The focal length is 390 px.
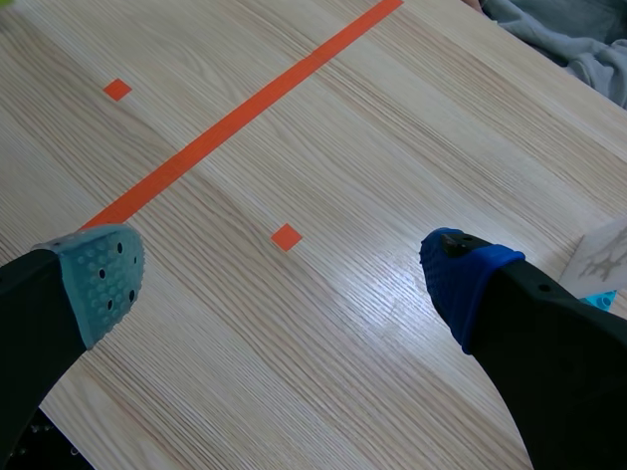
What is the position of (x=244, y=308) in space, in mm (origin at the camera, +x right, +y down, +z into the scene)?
(-54, 57, 305)

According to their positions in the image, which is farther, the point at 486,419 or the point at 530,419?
the point at 486,419

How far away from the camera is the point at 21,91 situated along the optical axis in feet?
1.155

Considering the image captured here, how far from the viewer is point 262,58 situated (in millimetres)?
405

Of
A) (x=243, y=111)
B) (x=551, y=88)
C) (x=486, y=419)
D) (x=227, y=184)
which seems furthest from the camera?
(x=551, y=88)

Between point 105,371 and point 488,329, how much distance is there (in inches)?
10.76

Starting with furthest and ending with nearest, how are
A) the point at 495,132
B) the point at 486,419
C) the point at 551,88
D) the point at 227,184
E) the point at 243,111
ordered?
the point at 551,88 > the point at 495,132 > the point at 243,111 > the point at 227,184 > the point at 486,419

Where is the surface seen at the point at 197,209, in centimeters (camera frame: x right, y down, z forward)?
(-9.8, -2.2, 33.1)

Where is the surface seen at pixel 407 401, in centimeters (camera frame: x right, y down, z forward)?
(7.1, 12.7, 29.4)

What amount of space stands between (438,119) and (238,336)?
292mm

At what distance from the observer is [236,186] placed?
34.4 cm

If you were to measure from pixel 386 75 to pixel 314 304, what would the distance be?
0.264 m

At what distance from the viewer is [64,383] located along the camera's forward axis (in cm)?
26.9

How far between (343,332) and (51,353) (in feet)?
0.793

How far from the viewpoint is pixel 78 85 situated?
1.190ft

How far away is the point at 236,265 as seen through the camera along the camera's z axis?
1.040 feet

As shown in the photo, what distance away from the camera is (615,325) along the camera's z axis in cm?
6.2

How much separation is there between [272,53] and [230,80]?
0.058 m

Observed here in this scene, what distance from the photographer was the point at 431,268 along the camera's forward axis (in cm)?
11.3

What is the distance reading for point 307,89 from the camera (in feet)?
1.300

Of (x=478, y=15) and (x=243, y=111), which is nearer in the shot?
(x=243, y=111)

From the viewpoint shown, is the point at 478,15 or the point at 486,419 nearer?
the point at 486,419

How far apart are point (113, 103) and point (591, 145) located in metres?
0.496
